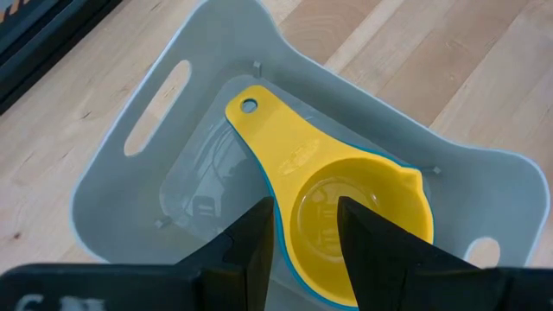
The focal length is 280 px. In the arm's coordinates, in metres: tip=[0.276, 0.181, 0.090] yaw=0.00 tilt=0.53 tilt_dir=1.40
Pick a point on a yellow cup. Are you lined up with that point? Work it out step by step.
Yellow cup: pixel (317, 169)
Where the gripper would land: (291, 207)
Gap right in the picture ≈ 0.014 m
Gap up in the picture ≈ 0.019 m
Picture right, in the arm's axes = (cos(yaw), sin(yaw)) = (cos(0.00), sin(0.00)) = (1.000, 0.000)
Picture up, in the arm's axes = (-sin(yaw), cos(yaw)) = (0.000, 1.000)
Move = gap right × picture right + gap up × picture up = 0.014 × (1.000, 0.000) + 0.019 × (0.000, 1.000) = (0.014, 0.019) m
Target = tip + move = (0.276, 0.181) + (0.014, 0.019) = (0.290, 0.200) m
Distance to move = √(0.014² + 0.019²) = 0.024 m
Lined up (within 0.02 m)? 0.024 ≥ 0.02, so no
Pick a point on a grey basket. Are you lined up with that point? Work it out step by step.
Grey basket: pixel (191, 180)
Where the gripper would land: (291, 207)
Gap right in the picture ≈ -0.064 m
Gap up in the picture ≈ 0.018 m
Picture right, in the arm's axes = (cos(yaw), sin(yaw)) = (cos(0.00), sin(0.00)) = (1.000, 0.000)
Picture up, in the arm's axes = (-sin(yaw), cos(yaw)) = (0.000, 1.000)
Move = gap right × picture right + gap up × picture up = -0.064 × (1.000, 0.000) + 0.018 × (0.000, 1.000) = (-0.064, 0.018) m
Target = tip + move = (0.276, 0.181) + (-0.064, 0.018) = (0.212, 0.199) m
Distance to move = √((-0.064)² + 0.018²) = 0.066 m
Lined up (within 0.02 m)? 0.066 ≥ 0.02, so no
